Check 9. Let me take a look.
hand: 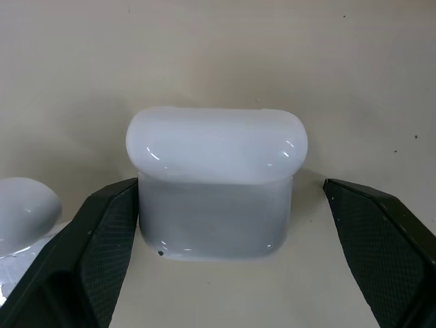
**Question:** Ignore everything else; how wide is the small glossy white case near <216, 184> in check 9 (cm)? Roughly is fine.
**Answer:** 5

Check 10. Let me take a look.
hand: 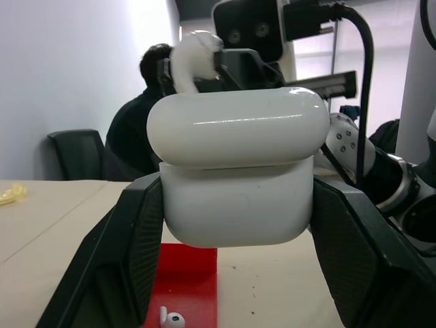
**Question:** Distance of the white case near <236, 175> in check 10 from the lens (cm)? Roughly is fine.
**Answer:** 8

